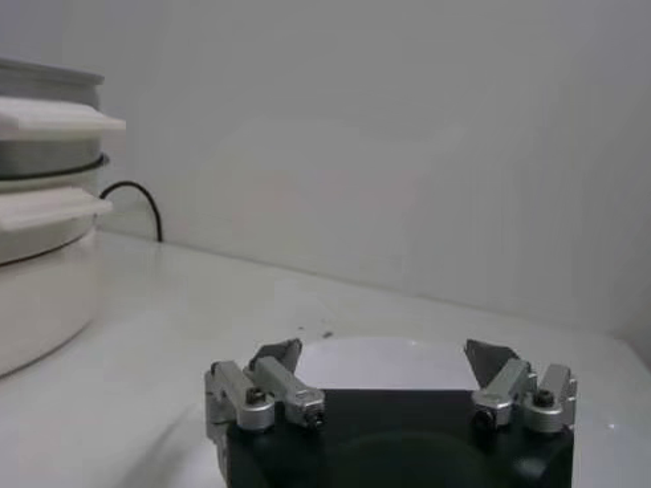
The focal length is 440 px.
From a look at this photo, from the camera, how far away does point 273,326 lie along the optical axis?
454 mm

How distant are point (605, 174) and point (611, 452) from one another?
31.9cm

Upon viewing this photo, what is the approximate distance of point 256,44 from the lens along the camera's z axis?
55.9 centimetres

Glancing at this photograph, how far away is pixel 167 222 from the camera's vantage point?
2.190ft

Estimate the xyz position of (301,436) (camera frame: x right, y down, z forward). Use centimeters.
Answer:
(-0.7, 6.1, 13.8)

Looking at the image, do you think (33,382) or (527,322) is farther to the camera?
(527,322)

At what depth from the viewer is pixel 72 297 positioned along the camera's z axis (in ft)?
1.22

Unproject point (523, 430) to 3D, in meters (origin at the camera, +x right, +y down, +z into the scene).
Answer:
(0.066, 0.062, 0.140)

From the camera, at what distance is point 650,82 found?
43.8 cm

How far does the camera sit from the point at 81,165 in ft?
1.19

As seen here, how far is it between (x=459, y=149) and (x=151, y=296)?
1.278 feet

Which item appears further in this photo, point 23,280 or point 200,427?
point 23,280

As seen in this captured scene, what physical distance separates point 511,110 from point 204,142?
397mm

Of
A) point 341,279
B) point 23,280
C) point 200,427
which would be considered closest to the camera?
point 200,427

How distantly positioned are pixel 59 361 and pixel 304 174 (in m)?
0.34

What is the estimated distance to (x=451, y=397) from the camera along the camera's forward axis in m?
0.16

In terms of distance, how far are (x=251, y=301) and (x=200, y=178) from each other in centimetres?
21.9

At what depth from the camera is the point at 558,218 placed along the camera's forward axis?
1.641 feet

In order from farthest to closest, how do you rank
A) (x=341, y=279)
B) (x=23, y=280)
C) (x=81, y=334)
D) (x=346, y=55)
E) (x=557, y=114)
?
(x=341, y=279) > (x=346, y=55) > (x=557, y=114) > (x=81, y=334) > (x=23, y=280)

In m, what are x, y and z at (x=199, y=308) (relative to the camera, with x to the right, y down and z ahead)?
(-0.132, 0.068, 0.479)

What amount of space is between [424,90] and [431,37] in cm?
5.8

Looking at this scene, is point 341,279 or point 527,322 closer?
point 527,322

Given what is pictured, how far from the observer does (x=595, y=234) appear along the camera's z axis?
0.49 m
